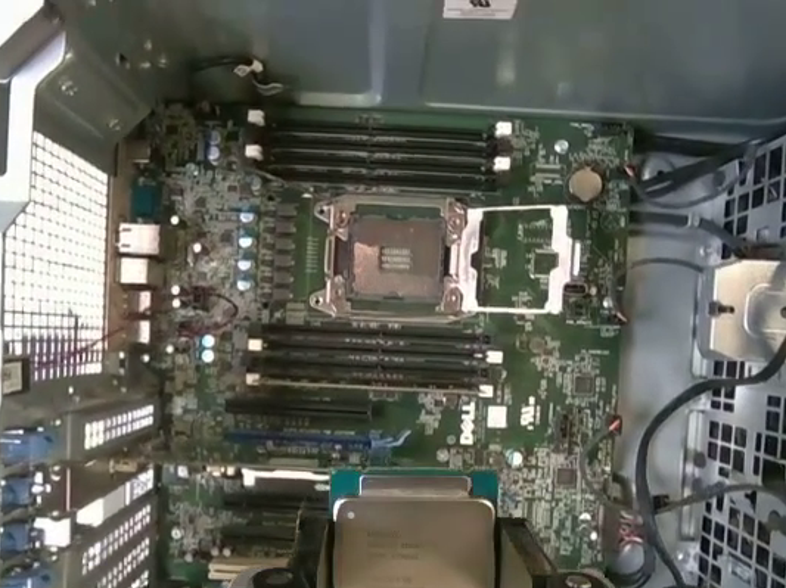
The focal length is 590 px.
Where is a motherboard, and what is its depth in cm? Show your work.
Location: (385, 295)
Edges: (158, 341), (618, 354)
Size in pixels = √((618 - 158)² + (354 - 341)²) = 460 px
Real size ≈ 28.6 cm
Depth = focal length × real size / size in pixels = 590 × 28.6 / 460 = 36.7 cm
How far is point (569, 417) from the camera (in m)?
0.364
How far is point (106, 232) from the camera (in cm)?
32.0
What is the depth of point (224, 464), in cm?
30.2
